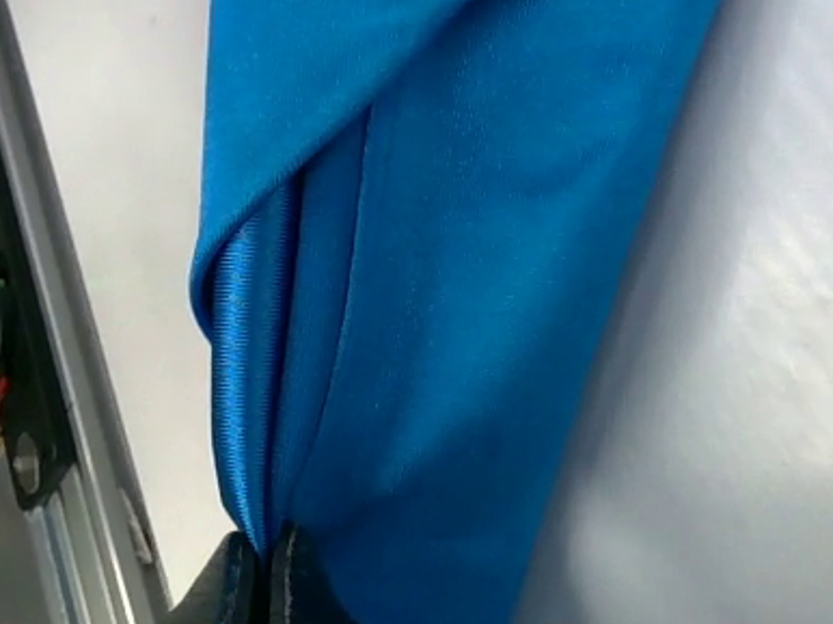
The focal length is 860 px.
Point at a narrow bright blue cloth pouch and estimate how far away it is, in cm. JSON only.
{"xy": [443, 89], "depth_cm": 13.1}
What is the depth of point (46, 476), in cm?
38.3
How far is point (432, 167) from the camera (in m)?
0.134
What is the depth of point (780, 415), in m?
0.131
